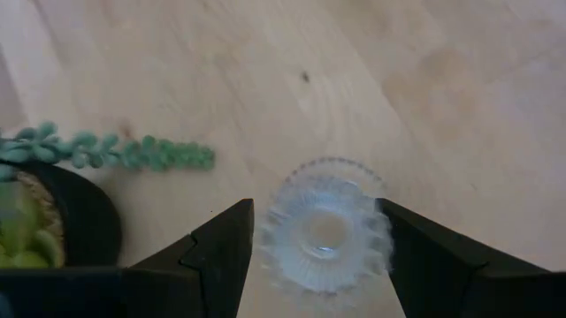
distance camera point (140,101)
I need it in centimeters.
21.3
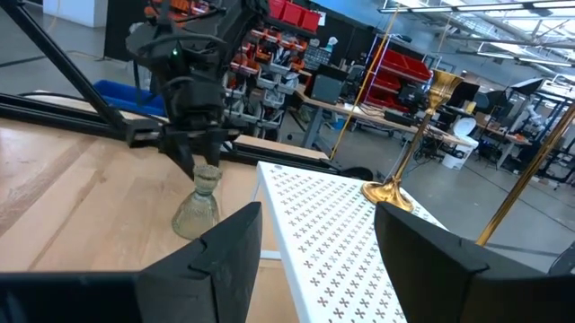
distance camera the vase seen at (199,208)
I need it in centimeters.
42.4
